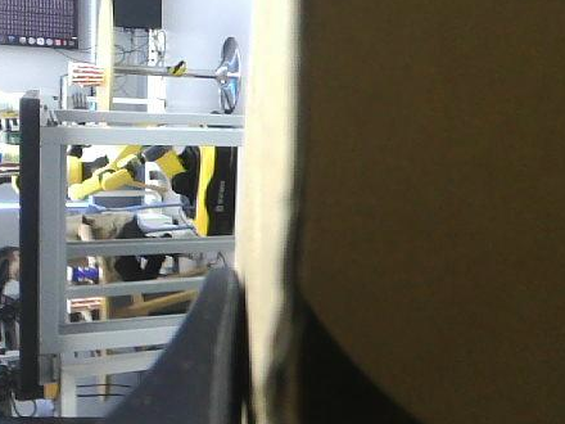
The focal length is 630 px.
Prompt: Which has the larger distance to the camera, the point at x=8, y=130 or the point at x=50, y=319?
Response: point at x=8, y=130

Prompt: So is the point at x=179, y=180 further from the camera than 7 m, would you say?
Response: Nope

Prompt: Estimate the real-world distance between the point at x=48, y=332 and the point at x=179, y=180. Use meters. Digits only.
Response: 2.33

Prompt: whats closer to the camera the point at x=48, y=332 or the point at x=161, y=46
Response: point at x=48, y=332

Prompt: The point at x=190, y=335 vs the point at x=136, y=251: is the first one nearer the camera?
Response: Yep

